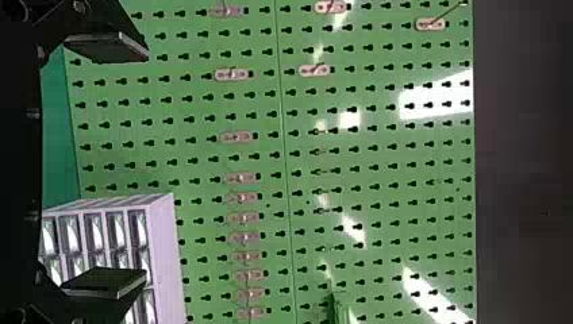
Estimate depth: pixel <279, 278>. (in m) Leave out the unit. 0.746
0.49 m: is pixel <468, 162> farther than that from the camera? yes
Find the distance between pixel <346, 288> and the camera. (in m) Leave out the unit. 0.761
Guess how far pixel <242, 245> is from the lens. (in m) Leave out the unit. 0.733
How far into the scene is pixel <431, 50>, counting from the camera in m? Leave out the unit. 0.726
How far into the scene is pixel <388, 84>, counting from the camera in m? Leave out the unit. 0.726
